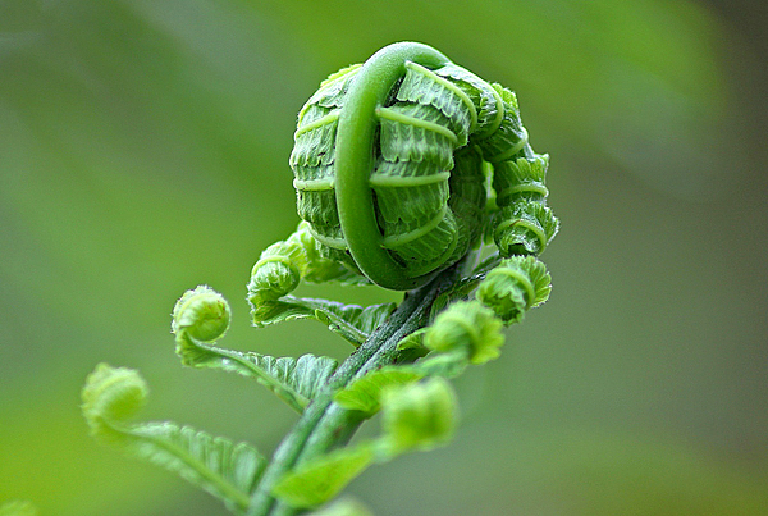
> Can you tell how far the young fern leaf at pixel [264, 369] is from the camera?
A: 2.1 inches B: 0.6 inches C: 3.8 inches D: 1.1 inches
C: 3.8 inches
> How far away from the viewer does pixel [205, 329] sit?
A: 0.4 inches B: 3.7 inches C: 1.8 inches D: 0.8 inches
B: 3.7 inches
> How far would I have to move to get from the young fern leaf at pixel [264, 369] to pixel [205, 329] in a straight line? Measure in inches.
0.3 inches
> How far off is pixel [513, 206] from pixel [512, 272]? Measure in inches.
0.5 inches
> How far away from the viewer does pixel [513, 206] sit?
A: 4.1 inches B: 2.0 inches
A: 4.1 inches
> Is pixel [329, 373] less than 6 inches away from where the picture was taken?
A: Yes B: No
A: Yes
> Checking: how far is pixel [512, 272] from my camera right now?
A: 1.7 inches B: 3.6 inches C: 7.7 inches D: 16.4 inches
B: 3.6 inches
